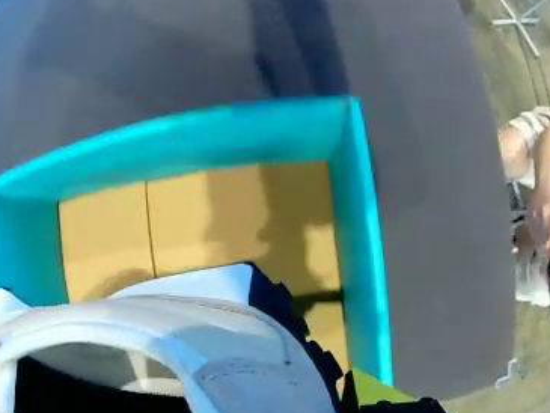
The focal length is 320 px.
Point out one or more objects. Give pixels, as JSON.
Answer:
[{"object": "shoe", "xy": [119, 407]}]

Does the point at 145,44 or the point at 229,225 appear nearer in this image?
the point at 229,225

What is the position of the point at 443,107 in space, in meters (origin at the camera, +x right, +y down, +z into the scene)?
(0.209, -0.134, 0.354)

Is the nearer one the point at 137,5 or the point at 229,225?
the point at 229,225

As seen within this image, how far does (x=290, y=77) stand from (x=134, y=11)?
284mm

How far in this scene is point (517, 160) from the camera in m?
0.554

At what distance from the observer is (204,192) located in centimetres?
35.4

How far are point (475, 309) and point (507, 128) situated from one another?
1.642 ft

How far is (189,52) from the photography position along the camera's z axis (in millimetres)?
377

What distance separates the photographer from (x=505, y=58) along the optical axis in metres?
1.167

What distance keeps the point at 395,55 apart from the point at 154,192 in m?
0.344

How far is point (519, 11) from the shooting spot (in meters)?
1.191

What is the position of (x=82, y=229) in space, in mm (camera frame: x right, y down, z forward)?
(-251, 21, 357)

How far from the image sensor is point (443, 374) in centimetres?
32.3

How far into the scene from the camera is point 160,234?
35.2 cm

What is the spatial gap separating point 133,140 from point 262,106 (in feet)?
0.347

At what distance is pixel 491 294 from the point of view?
12.96 inches
